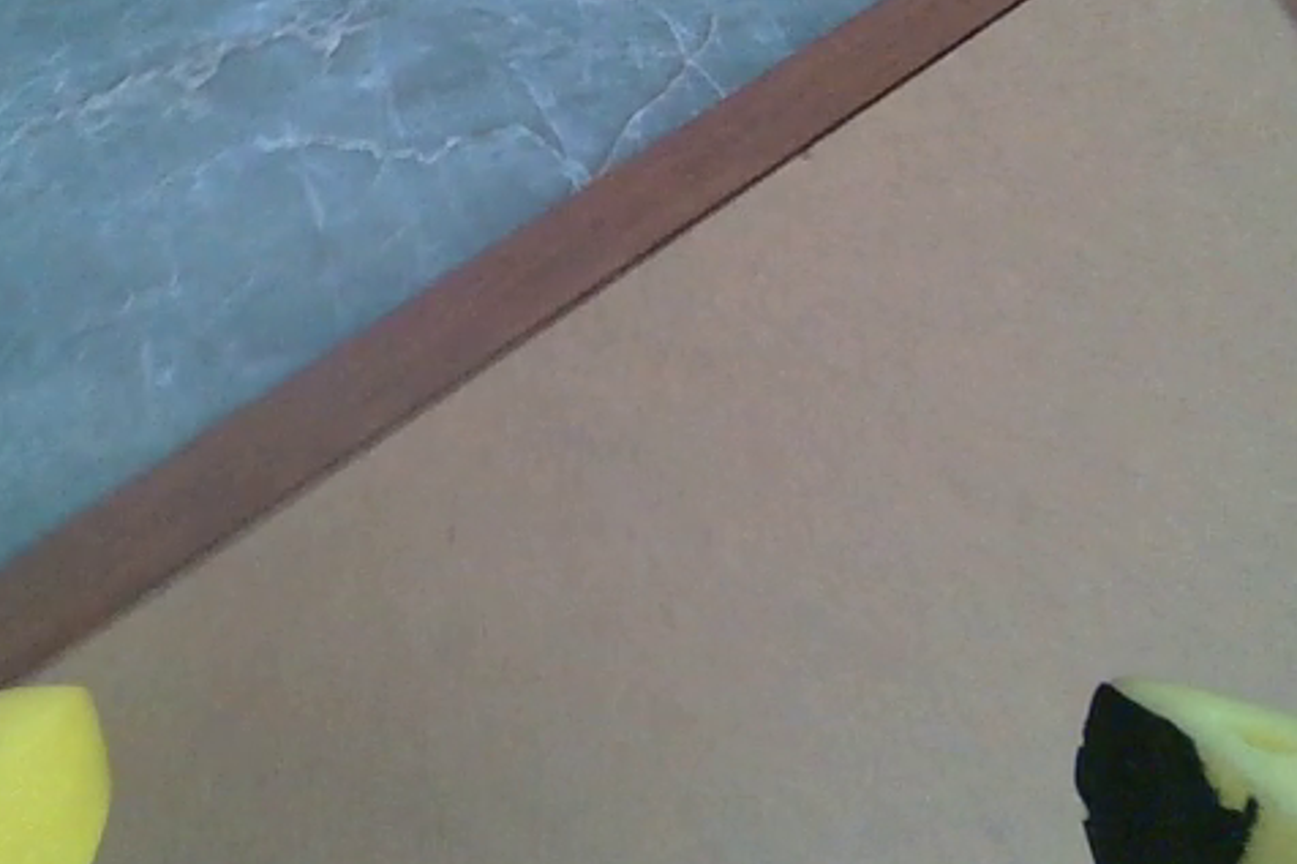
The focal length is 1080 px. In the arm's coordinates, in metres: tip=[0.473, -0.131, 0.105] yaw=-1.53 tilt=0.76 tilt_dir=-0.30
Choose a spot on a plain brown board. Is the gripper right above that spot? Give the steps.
Plain brown board: pixel (677, 666)
Spot straight below the gripper: (441, 689)
Error right in the image ~ 0.039 m
Error up in the image ~ 0.002 m
Image right, in the arm's axes = (cos(yaw), sin(yaw)) = (cos(-1.53), sin(-1.53)) = (0.041, -0.999)
Image up, in the arm's axes = (-sin(yaw), cos(yaw)) = (0.999, 0.041)
Move = error right * image right + error up * image up = 0.039 * (0.041, -0.999) + 0.002 * (0.999, 0.041) = (0.004, -0.039) m
Goal = tip + move = (0.473, -0.131) + (0.004, -0.039) = (0.477, -0.170) m
Distance to move = sqrt(0.004**2 + (-0.039)**2) = 0.039 m
Lined up (within 0.02 m)? 0.039 >= 0.02, so no
